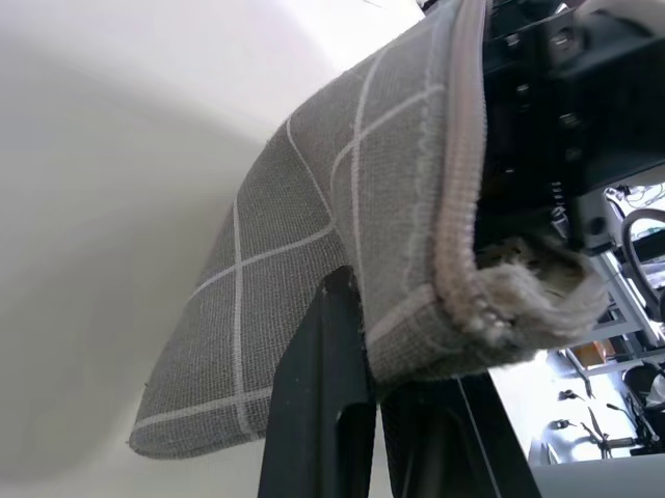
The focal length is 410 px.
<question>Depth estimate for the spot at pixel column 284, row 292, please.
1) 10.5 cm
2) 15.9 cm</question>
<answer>1</answer>
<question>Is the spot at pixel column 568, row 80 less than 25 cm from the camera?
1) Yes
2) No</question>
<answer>1</answer>
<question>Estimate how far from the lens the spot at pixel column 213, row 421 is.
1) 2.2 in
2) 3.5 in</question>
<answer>2</answer>
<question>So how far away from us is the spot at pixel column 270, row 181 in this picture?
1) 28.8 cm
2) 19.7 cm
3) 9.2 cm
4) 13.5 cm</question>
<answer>4</answer>
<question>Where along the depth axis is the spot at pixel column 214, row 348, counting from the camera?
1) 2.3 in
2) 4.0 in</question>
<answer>2</answer>
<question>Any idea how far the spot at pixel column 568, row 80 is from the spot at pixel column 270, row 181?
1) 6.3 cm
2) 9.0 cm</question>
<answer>2</answer>
